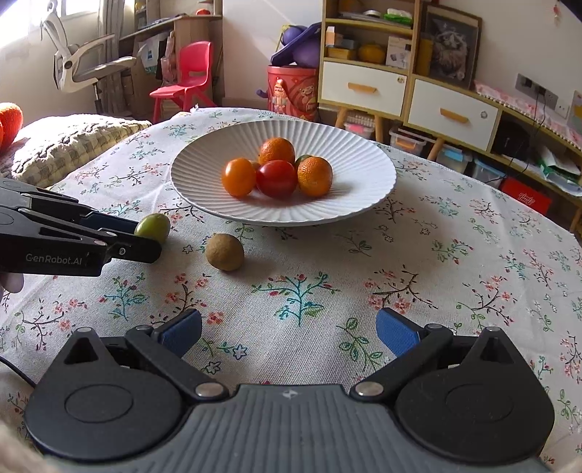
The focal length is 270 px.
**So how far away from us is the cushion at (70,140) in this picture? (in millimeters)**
315 millimeters

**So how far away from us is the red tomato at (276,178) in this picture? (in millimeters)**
229 millimeters

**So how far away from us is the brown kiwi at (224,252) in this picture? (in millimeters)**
178 millimeters

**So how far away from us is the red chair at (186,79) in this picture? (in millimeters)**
1249 millimeters

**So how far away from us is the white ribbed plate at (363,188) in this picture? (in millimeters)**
224 millimeters

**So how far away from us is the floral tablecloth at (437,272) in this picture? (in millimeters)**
196 millimeters

